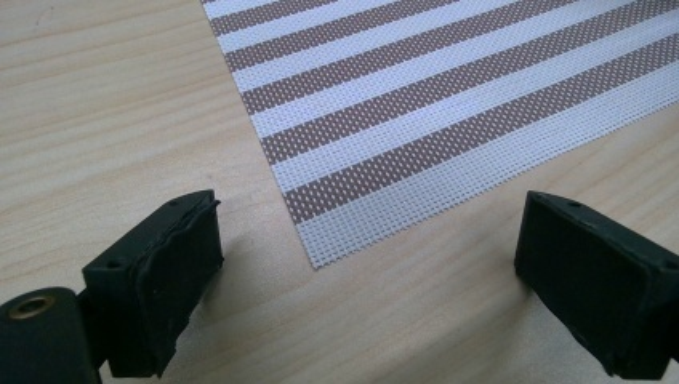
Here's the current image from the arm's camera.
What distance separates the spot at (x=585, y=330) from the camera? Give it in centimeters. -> Estimated at 6.4 cm.
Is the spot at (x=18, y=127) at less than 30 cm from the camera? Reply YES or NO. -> YES
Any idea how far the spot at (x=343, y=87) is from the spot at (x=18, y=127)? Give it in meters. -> About 0.116 m, straight-line.
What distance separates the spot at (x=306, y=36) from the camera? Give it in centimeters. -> I'd say 14.2 cm.
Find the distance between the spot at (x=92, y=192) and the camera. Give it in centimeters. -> I'd say 10.9 cm.
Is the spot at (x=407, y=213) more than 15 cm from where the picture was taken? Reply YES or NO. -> NO
